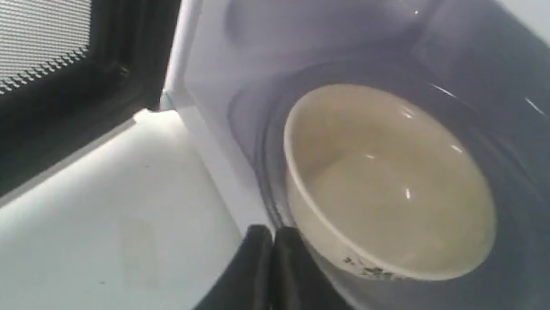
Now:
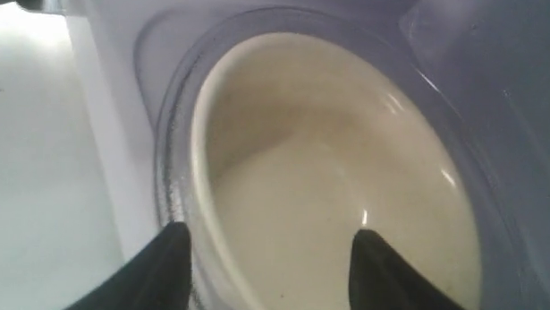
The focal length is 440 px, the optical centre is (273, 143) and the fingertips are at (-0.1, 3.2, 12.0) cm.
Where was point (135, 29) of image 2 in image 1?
[225, 106]
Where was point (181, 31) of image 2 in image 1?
[253, 100]
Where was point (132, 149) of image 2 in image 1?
[243, 181]
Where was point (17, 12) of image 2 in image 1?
[148, 114]
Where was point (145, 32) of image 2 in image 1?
[231, 106]
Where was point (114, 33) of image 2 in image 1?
[213, 111]
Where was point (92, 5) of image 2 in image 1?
[196, 97]
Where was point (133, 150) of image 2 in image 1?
[244, 182]
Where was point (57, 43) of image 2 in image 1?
[172, 128]
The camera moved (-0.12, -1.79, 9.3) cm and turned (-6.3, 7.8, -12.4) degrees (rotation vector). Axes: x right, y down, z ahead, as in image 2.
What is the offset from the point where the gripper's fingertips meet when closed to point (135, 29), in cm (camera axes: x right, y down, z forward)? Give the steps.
In image 1: (225, 106)
Lens distortion: small
With the camera's turn undone = (225, 106) rotated by (6.3, -7.8, 12.4) degrees = (177, 39)
Shift in x = 177 - 135 = 42 px
Pixels from centre = 177 - 273 = -96 px
Depth = (focal length × move right - pixels from centre × move ahead) / shift = (440 × (-0.12) - (-96) × 9.3) / 42 = (-52.8 - (-892.8)) / 42 = 840 / 42 = 20.0 cm
Right of the camera = (x - centre x) × depth / focal length = (135 - 273) × 20.0 / 440 = -6.3 cm
Down from the camera = (y - centre y) × depth / focal length = (29 - 143) × 20.0 / 440 = -5.2 cm
Offset = (right, down, depth) - fingertips = (-6.3, -5.2, 20.0) - (-0.1, 3.2, 12.0) = (-6.2, -8.4, 8.0) cm
Between the fingers? no
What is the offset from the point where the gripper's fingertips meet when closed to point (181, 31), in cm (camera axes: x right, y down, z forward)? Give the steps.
In image 1: (253, 100)
Lens distortion: small
With the camera's turn undone = (253, 100) rotated by (6.3, -7.8, 12.4) degrees = (207, 40)
Shift in x = 207 - 181 = 26 px
Pixels from centre = 207 - 273 = -66 px
Depth = (focal length × move right - pixels from centre × move ahead) / shift = (440 × (-0.12) - (-66) × 9.3) / 26 = (-52.8 - (-613.8)) / 26 = 561 / 26 = 21.6 cm
Right of the camera = (x - centre x) × depth / focal length = (181 - 273) × 21.6 / 440 = -4.5 cm
Down from the camera = (y - centre y) × depth / focal length = (31 - 143) × 21.6 / 440 = -5.5 cm
Offset = (right, down, depth) - fingertips = (-4.5, -5.5, 21.6) - (-0.1, 3.2, 12.0) = (-4.4, -8.7, 9.6) cm
Between the fingers? no
